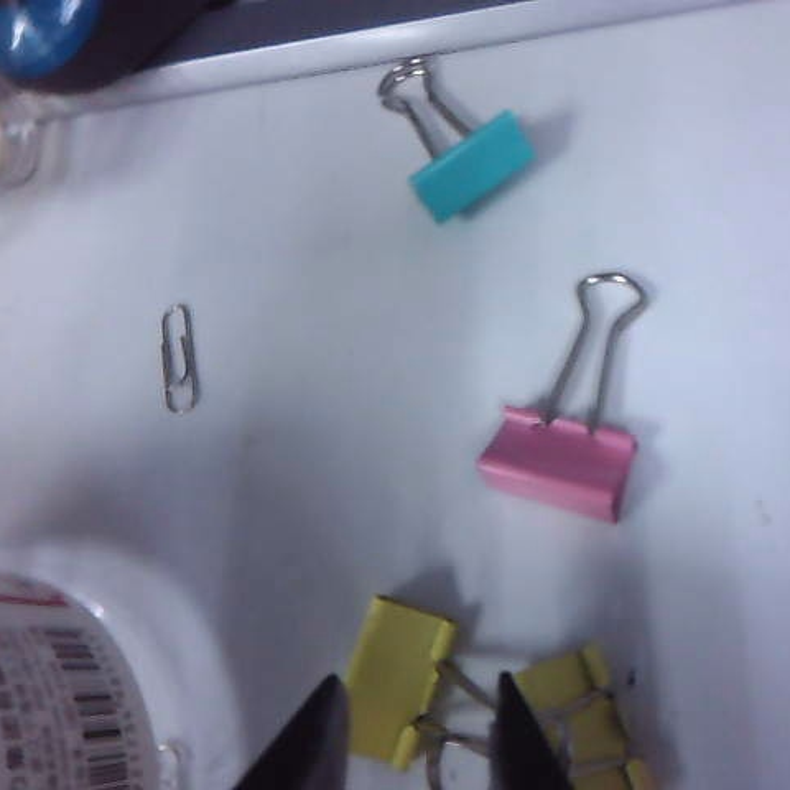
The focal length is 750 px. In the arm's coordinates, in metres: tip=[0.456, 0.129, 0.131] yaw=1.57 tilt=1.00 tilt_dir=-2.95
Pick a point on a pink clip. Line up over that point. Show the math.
Pink clip: at (560, 466)
Going straight down, the gripper lands at: (513, 697)
Gap right in the picture ≈ 0.011 m
Gap up in the picture ≈ 0.038 m
Picture right, in the arm's axes = (cos(yaw), sin(yaw)) = (cos(1.57), sin(1.57)) = (0.001, 1.000)
Picture up, in the arm's axes = (-sin(yaw), cos(yaw)) = (-1.000, 0.001)
Move = gap right × picture right + gap up × picture up = 0.011 × (0.001, 1.000) + 0.038 × (-1.000, 0.001) = (-0.038, 0.011) m
Goal = tip + move = (0.456, 0.129) + (-0.038, 0.011) = (0.418, 0.140) m
Distance to move = √((-0.038)² + 0.011²) = 0.040 m
Lined up before the move (within 0.02 m)? 0.040 ≥ 0.02, so no
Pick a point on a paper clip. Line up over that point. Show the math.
Paper clip: at (178, 354)
Going straight down, the gripper lands at: (513, 697)
Gap right in the picture ≈ -0.081 m
Gap up in the picture ≈ 0.075 m
Picture right, in the arm's axes = (cos(yaw), sin(yaw)) = (cos(1.57), sin(1.57)) = (0.001, 1.000)
Picture up, in the arm's axes = (-sin(yaw), cos(yaw)) = (-1.000, 0.001)
Move = gap right × picture right + gap up × picture up = -0.081 × (0.001, 1.000) + 0.075 × (-1.000, 0.001) = (-0.075, -0.081) m
Goal = tip + move = (0.456, 0.129) + (-0.075, -0.081) = (0.381, 0.048) m
Distance to move = √((-0.075)² + (-0.081)²) = 0.110 m
Lined up before the move (within 0.02 m)? 0.110 ≥ 0.02, so no
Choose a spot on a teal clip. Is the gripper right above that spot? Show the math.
Teal clip: at (473, 165)
Going straight down, the gripper lands at: (513, 697)
Gap right in the picture ≈ -0.005 m
Gap up in the picture ≈ 0.104 m
Picture right, in the arm's axes = (cos(yaw), sin(yaw)) = (cos(1.57), sin(1.57)) = (0.001, 1.000)
Picture up, in the arm's axes = (-sin(yaw), cos(yaw)) = (-1.000, 0.001)
Move = gap right × picture right + gap up × picture up = -0.005 × (0.001, 1.000) + 0.104 × (-1.000, 0.001) = (-0.104, -0.005) m
Goal = tip + move = (0.456, 0.129) + (-0.104, -0.005) = (0.352, 0.124) m
Distance to move = √((-0.104)² + (-0.005)²) = 0.104 m
Lined up (within 0.02 m)? 0.104 ≥ 0.02, so no
